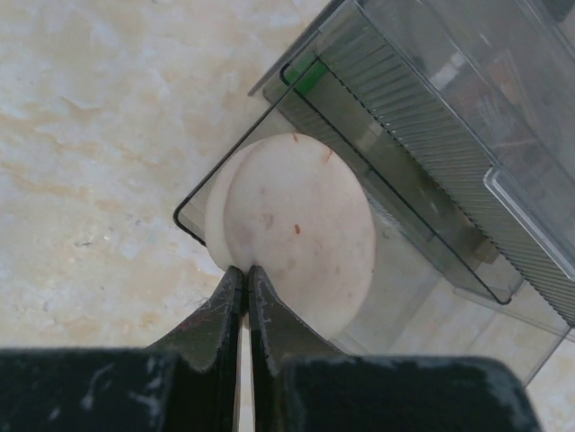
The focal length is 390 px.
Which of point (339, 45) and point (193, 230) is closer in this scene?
point (339, 45)

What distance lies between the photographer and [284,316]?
0.094m

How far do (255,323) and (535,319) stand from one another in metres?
0.265

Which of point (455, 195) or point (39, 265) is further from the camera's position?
point (39, 265)

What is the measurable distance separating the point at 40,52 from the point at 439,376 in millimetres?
303

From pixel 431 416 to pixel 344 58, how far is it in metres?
0.167

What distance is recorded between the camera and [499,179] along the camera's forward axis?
0.165 meters

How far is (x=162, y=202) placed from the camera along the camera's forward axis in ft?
0.914

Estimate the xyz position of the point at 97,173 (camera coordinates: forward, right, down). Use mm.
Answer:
(264, -134, -30)

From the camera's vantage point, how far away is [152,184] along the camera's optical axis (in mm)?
275

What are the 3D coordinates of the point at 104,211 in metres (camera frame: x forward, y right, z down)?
(0.267, -0.131, -0.003)

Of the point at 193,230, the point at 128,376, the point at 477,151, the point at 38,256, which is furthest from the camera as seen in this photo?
the point at 38,256

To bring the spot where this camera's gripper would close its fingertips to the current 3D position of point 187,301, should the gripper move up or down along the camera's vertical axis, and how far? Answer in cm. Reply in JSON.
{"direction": "down", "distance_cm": 4.3}

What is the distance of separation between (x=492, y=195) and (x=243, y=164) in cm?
11.7

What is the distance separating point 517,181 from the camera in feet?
0.552

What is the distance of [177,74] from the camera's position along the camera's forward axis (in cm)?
27.4

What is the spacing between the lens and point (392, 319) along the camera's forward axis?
34.5 centimetres

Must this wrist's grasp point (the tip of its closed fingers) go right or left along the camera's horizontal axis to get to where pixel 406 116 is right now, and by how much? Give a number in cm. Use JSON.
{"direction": "right", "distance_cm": 6.9}

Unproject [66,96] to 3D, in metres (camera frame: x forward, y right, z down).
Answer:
(0.253, -0.151, -0.081)

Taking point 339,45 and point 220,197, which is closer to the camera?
point 220,197

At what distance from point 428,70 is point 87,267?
0.807 ft

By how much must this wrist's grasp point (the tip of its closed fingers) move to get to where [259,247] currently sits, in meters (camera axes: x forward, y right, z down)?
(-0.002, 0.005, -0.010)

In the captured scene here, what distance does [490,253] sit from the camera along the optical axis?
1.058ft

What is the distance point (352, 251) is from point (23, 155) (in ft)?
0.758

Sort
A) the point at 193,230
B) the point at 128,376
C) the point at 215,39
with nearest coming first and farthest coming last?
the point at 128,376
the point at 193,230
the point at 215,39

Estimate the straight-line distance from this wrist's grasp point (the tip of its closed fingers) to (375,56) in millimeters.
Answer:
99

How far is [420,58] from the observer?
5.91 inches
